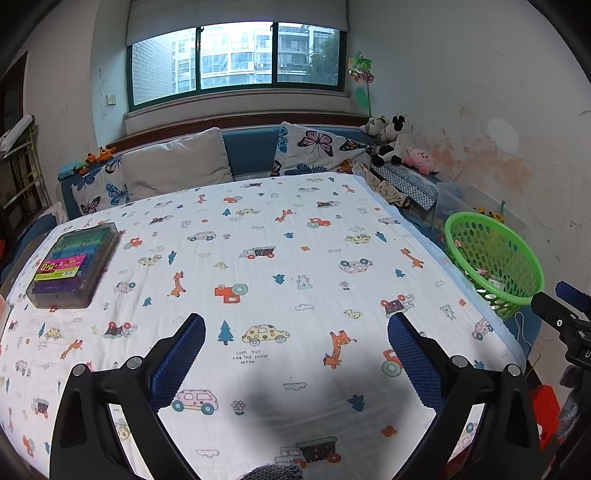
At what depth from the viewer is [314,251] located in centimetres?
36.2

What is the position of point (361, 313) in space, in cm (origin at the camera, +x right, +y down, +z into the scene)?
(8.3, 7.7, 26.7)

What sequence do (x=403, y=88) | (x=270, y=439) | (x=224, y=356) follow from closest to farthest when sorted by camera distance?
(x=270, y=439)
(x=224, y=356)
(x=403, y=88)

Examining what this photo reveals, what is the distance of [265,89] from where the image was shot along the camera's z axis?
157.1 centimetres

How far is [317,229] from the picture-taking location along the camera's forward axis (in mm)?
412

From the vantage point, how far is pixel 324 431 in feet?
0.51

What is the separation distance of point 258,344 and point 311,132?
1226mm

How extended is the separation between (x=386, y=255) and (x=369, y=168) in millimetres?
1140

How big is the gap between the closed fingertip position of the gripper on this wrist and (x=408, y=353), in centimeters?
6.9

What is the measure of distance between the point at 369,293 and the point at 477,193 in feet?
3.46

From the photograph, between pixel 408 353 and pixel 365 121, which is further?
pixel 365 121

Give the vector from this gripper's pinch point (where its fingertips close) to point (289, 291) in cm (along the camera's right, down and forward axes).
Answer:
(-0.7, 1.8, 16.3)

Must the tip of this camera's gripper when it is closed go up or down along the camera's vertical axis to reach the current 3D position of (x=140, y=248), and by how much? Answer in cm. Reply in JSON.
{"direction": "up", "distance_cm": 4.0}

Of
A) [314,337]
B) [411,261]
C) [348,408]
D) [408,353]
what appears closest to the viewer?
[408,353]

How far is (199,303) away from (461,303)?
0.37m

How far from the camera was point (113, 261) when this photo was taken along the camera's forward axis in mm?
333

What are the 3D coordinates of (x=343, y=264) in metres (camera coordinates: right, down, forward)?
(0.073, 0.019, 0.339)

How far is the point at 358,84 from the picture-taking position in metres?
1.32

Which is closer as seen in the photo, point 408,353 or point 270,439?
point 408,353

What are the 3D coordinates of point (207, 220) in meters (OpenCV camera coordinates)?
(-0.177, -0.063, 0.437)

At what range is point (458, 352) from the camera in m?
0.21

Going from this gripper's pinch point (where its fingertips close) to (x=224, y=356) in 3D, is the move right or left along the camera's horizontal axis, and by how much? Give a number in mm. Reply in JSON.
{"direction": "left", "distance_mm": 75}

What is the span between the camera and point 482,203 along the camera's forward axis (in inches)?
32.58

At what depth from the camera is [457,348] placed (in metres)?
0.21

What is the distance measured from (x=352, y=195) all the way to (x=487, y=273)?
1.303 ft

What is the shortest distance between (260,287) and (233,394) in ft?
0.48

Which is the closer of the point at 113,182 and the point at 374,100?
the point at 113,182
